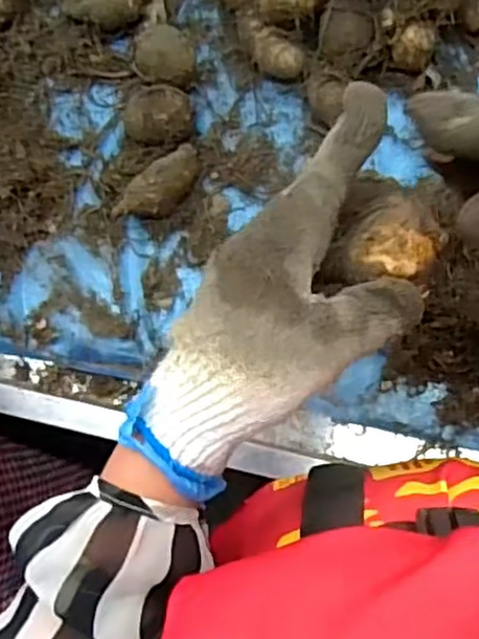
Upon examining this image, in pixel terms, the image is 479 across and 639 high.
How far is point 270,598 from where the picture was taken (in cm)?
23.9

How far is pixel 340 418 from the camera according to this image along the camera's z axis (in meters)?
0.486

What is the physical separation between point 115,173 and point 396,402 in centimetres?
25.9

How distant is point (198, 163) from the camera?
1.694 feet

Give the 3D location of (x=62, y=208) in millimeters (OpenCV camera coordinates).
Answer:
(-129, -80, 529)

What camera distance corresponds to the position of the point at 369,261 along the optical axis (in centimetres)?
31.9

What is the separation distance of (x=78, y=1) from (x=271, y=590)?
1.504 feet

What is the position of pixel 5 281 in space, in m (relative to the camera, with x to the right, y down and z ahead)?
(-0.171, -0.028, 0.534)

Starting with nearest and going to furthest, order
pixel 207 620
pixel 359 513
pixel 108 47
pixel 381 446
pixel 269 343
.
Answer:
pixel 207 620 → pixel 269 343 → pixel 359 513 → pixel 381 446 → pixel 108 47

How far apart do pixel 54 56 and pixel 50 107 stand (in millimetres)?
38

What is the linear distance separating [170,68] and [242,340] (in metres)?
0.291

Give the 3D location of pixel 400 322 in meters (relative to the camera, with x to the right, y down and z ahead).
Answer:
(0.071, 0.001, 0.311)

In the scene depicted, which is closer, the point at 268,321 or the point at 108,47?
the point at 268,321

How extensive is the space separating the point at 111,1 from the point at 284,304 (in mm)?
340

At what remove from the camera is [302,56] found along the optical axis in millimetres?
507

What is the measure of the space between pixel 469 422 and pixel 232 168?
24.4 centimetres

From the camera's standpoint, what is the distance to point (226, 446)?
303 millimetres

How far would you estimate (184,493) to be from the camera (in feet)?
0.977

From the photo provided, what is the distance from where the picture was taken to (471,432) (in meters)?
0.469

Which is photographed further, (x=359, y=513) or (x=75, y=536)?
(x=359, y=513)

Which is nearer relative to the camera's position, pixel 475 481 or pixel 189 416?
pixel 189 416

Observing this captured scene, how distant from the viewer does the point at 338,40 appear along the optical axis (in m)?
0.493

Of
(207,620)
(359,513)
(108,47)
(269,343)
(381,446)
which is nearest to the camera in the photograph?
(207,620)
